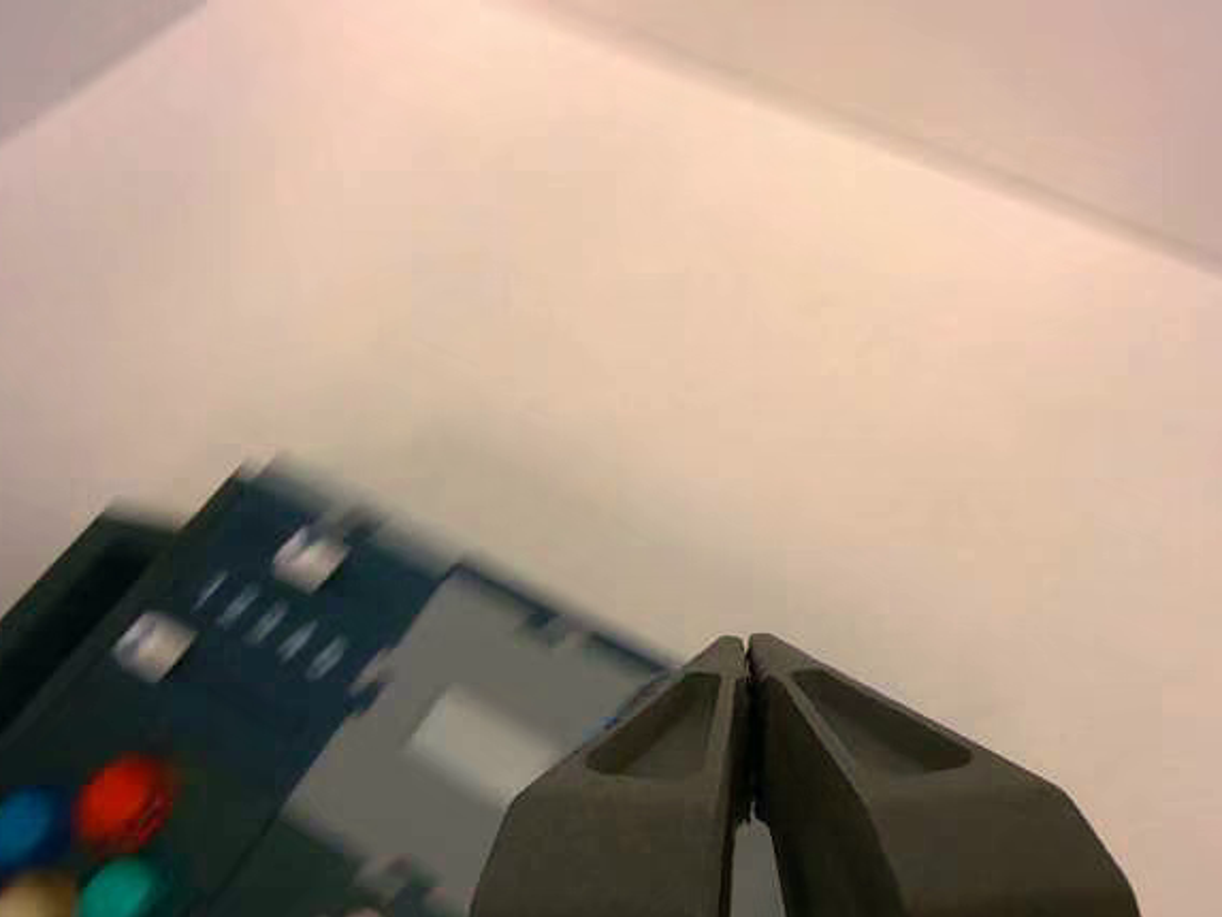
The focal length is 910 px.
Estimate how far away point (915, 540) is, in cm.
45.3
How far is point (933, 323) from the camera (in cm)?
52.1
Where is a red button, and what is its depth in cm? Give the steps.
Position in the image: (124, 802)
Opposite edges: (94, 773), (155, 833)
Size in pixels = √((155 - 94)² + (833 - 773)²) = 86 px
Actual size ≈ 3.1 cm
Depth = focal length × actual size / size in pixels = 910 × 3.1 / 86 = 32.8 cm
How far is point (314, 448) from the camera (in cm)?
49.7
